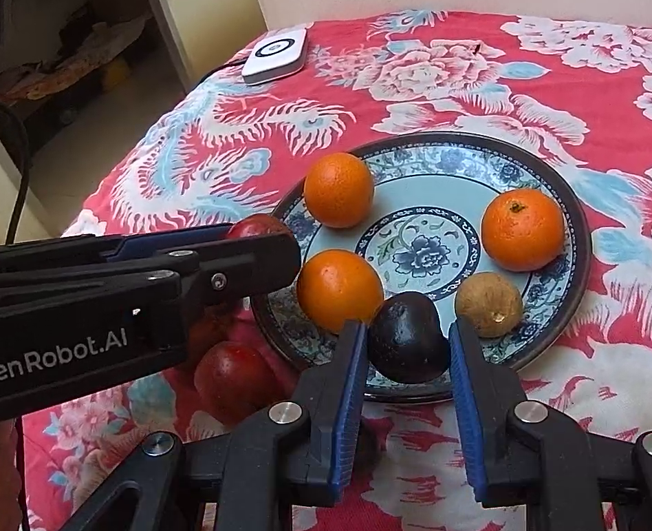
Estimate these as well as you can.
Of point (168, 372) and point (155, 282), which one is farther from the camera?
point (168, 372)
How long would a straight line from point (155, 282) to point (624, 282) be? Report lengths in cm.
roughly 16.7 cm
Which one is deeper in the image, point (624, 282) or point (183, 116)?
point (183, 116)
Find the distance between point (168, 372) and point (104, 153). Report lengths in cm.
roughly 205.3 cm
Which one is more distant from the lens: point (104, 153) or point (237, 264)?
point (104, 153)
